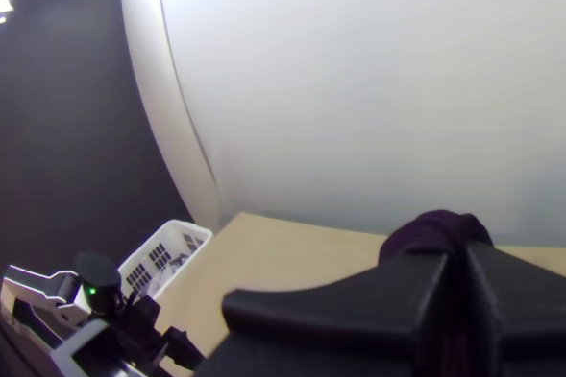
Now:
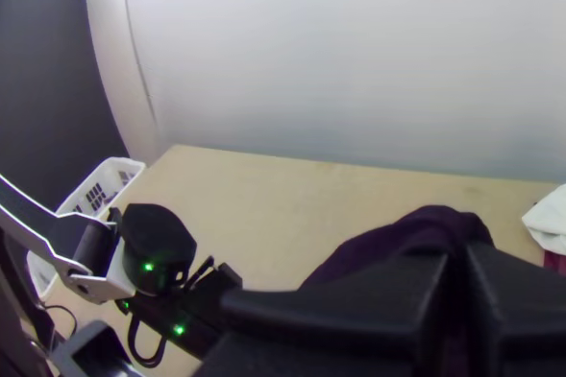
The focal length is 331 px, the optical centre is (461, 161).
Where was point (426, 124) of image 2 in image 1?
[491, 195]
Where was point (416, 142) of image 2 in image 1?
[482, 212]
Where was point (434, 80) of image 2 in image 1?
[497, 154]
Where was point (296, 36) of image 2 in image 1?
[356, 115]
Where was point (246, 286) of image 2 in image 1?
hidden
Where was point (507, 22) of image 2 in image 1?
[564, 96]
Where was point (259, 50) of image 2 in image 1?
[320, 127]
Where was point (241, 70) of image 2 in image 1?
[303, 145]
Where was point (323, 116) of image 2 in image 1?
[389, 189]
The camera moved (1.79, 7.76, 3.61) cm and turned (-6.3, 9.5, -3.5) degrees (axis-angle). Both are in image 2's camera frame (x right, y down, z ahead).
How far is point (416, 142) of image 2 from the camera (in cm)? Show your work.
Same point in image 1: (482, 212)
Lens distortion: small
Without the rotation = (482, 212) rotated by (6.3, -9.5, 3.5) degrees = (425, 175)
Disparity in y = 175 − 142 = 33 px
Pixels from centre = 175 − 161 = 14 px
Depth = (focal length × move down − pixels from centre × move ahead) / disparity = (331 × 7.76 − 14 × 3.61) / 33 = (2568.56 − 50.54) / 33 = 2518.02 / 33 = 76.3 cm
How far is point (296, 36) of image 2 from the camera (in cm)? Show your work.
Same point in image 1: (356, 115)
Lens distortion: too large to triangulate
Estimated depth ≈ 63.8 cm
